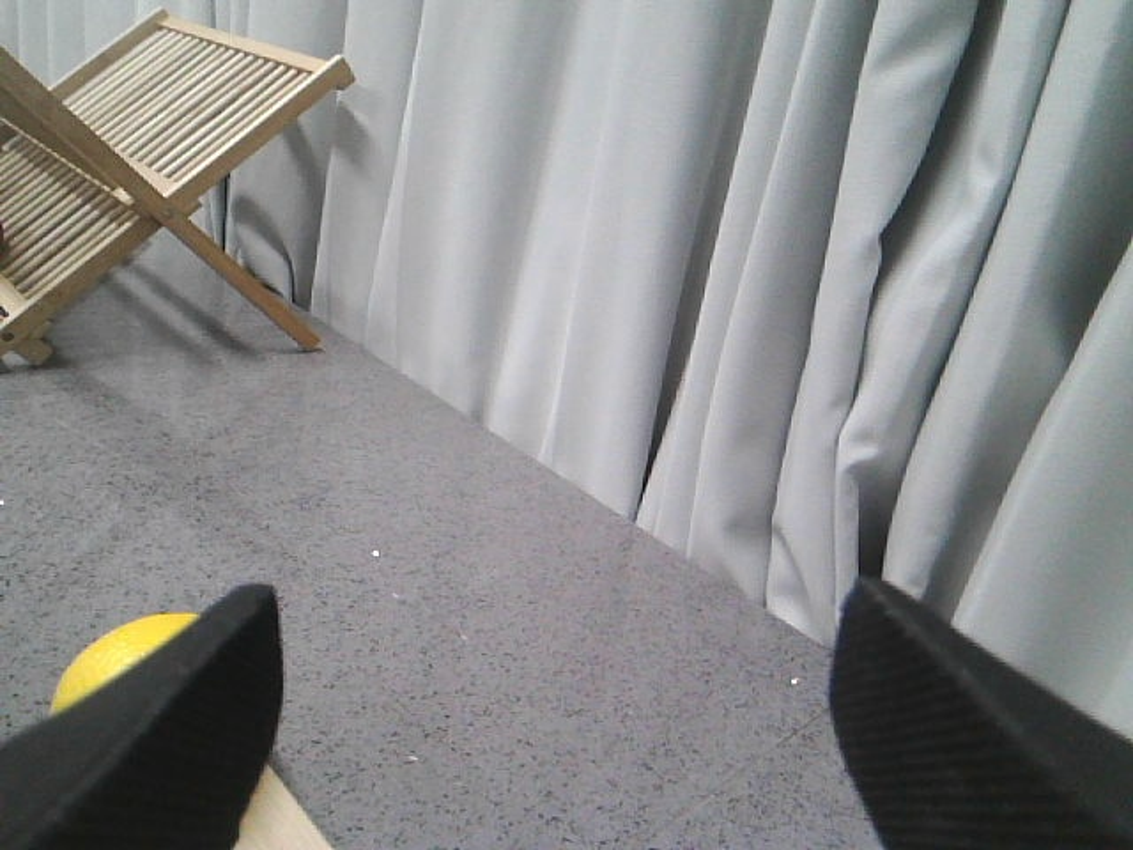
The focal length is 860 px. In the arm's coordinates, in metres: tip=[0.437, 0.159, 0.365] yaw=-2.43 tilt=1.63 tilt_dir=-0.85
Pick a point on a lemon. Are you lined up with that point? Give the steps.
Lemon: pixel (131, 641)
Spot straight below the gripper: below the image
Gap right in the image ≈ -0.137 m
Gap up in the image ≈ 0.181 m
Image right, in the arm's axes = (cos(yaw), sin(yaw)) = (cos(-2.43), sin(-2.43)) = (-0.757, -0.653)
Image up, in the arm's axes = (-sin(yaw), cos(yaw)) = (0.653, -0.757)
Move = gap right * image right + gap up * image up = -0.137 * (-0.757, -0.653) + 0.181 * (0.653, -0.757) = (0.222, -0.048) m
Goal = tip + move = (0.437, 0.159) + (0.222, -0.048) = (0.659, 0.111) m
Distance to move = sqrt(0.222^2 + (-0.048)^2) = 0.227 m
Lined up (within 0.02 m)? 0.227 >= 0.02, so no
